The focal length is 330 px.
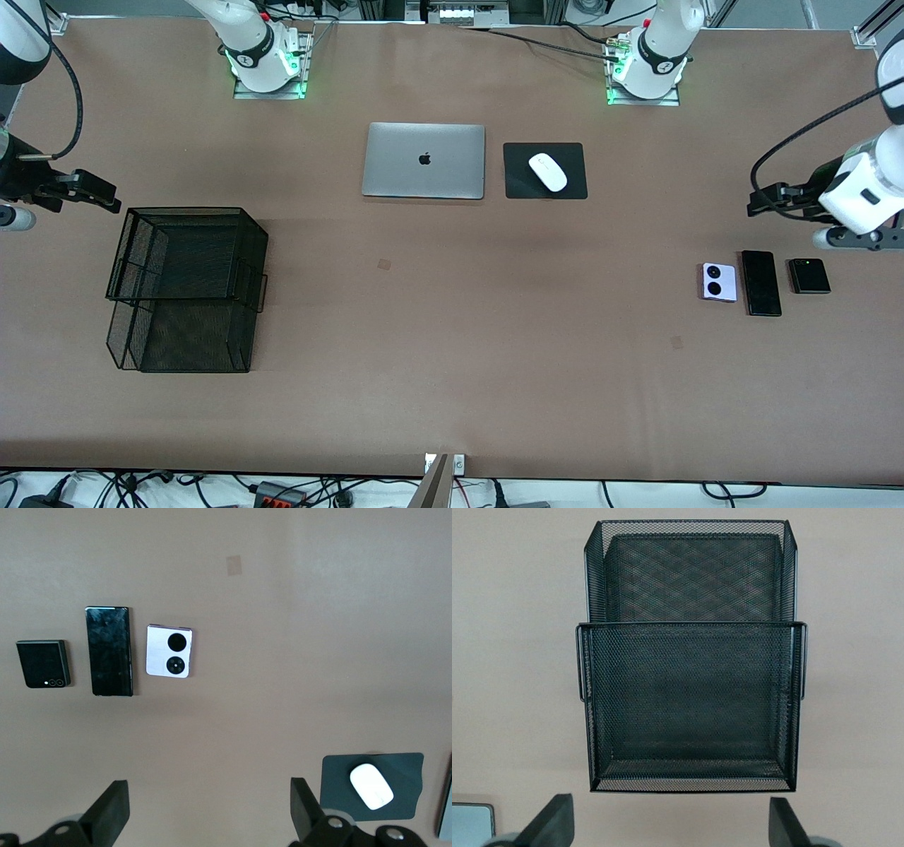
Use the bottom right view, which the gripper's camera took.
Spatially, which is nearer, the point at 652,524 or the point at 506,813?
the point at 652,524

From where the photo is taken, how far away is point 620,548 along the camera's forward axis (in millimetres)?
505

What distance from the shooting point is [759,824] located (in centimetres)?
55.5

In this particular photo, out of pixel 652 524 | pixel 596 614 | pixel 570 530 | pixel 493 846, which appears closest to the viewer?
pixel 493 846

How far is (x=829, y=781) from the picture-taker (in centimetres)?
53.8

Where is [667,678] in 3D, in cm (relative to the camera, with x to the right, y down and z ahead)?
(-1.6, 0.1, 52.6)

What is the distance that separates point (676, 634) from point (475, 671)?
0.33m

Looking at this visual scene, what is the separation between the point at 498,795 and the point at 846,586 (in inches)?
25.98

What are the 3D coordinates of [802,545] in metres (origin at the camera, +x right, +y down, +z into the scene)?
(0.186, -0.198, 0.491)

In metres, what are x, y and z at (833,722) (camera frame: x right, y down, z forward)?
(0.253, 0.073, 0.525)

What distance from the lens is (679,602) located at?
0.51 metres

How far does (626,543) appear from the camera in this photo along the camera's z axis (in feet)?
1.65

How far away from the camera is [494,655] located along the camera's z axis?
0.54 metres

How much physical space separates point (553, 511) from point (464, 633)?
23.5 centimetres

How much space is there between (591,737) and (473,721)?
28.2 centimetres

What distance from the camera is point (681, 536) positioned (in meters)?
0.50

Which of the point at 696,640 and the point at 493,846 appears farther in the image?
the point at 696,640

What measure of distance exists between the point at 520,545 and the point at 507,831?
1.562ft

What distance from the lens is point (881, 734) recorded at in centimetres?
52.2

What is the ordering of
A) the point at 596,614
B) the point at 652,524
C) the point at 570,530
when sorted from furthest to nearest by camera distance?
the point at 570,530 → the point at 652,524 → the point at 596,614

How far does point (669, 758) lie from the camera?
547 mm

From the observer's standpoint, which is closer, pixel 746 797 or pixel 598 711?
pixel 598 711

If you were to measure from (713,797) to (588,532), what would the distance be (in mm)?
463
